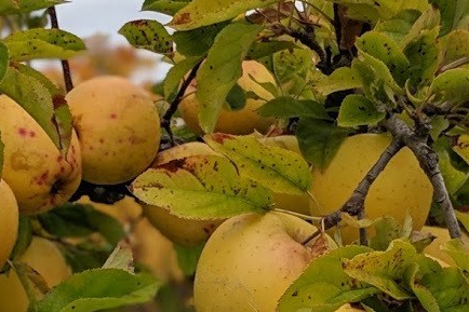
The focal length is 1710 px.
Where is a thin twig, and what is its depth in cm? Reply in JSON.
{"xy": [428, 166], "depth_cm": 80.1}
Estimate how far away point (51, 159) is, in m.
0.916
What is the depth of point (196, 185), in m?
0.841
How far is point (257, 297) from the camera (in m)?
0.831
